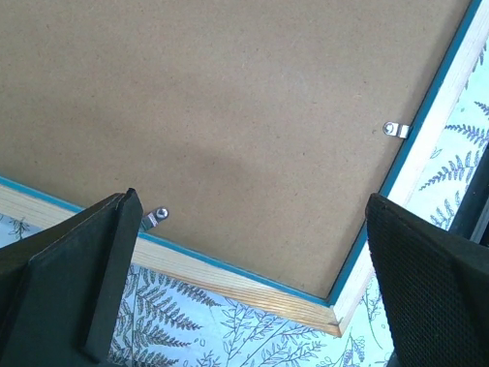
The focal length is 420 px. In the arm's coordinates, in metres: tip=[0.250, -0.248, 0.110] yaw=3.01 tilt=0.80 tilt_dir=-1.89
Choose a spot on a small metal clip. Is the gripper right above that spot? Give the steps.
Small metal clip: at (396, 129)
Going straight down, the gripper lands at: (220, 165)
Gap right in the picture ~ 0.107 m
Gap up in the picture ~ 0.020 m
Picture right, in the arm's axes = (cos(yaw), sin(yaw)) = (cos(3.01), sin(3.01)) = (-0.991, 0.131)
Picture up, in the arm's axes = (-sin(yaw), cos(yaw)) = (-0.131, -0.991)
Move = gap right * picture right + gap up * picture up = 0.107 * (-0.991, 0.131) + 0.020 * (-0.131, -0.991) = (-0.109, -0.006) m
New position = tip + move = (0.250, -0.248) + (-0.109, -0.006) = (0.141, -0.254) m
Length of the move = sqrt((-0.109)**2 + (-0.006)**2) = 0.109 m
Lined up (within 0.02 m)? 0.109 >= 0.02, so no
